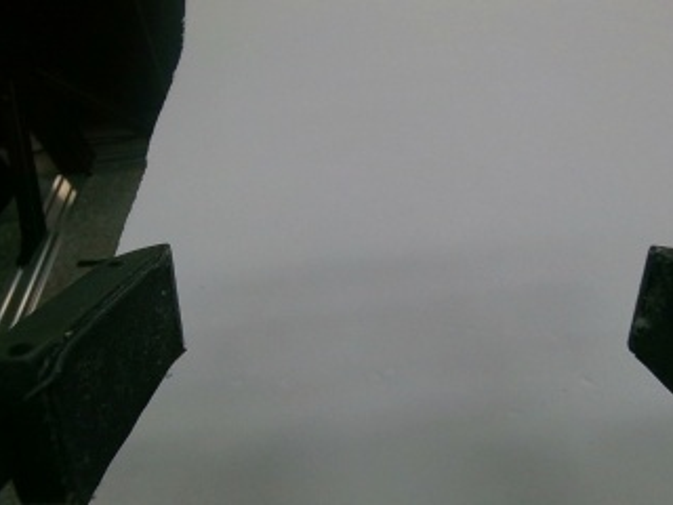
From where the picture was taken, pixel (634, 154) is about 18.8 cm away.
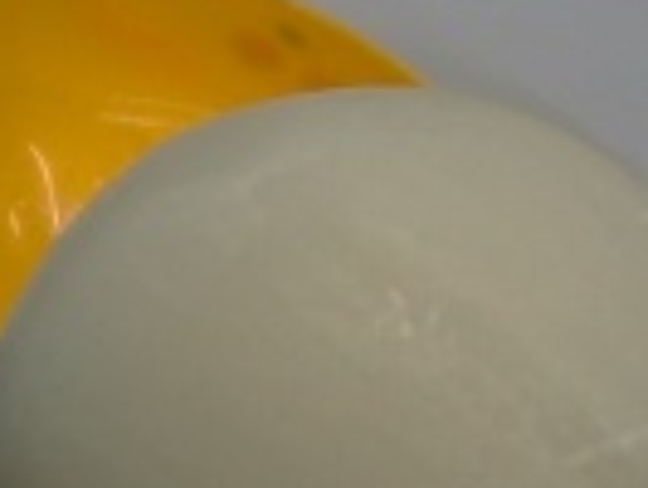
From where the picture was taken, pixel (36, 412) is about 8.0 cm away.
